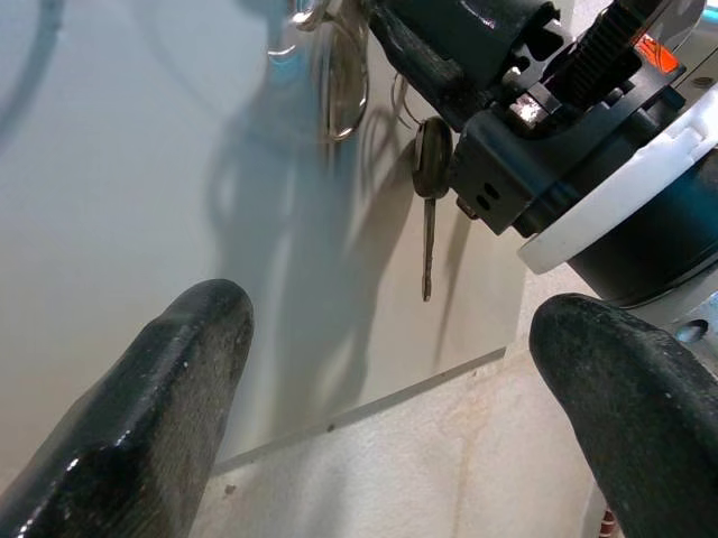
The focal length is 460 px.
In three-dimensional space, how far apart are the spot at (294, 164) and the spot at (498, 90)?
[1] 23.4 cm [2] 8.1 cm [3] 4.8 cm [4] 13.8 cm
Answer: [2] 8.1 cm
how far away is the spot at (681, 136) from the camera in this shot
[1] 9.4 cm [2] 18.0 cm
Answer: [1] 9.4 cm
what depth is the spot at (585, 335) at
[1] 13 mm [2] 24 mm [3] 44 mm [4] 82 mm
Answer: [4] 82 mm
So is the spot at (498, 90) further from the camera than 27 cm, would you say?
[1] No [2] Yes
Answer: [1] No
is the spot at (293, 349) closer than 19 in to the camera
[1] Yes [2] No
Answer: [1] Yes
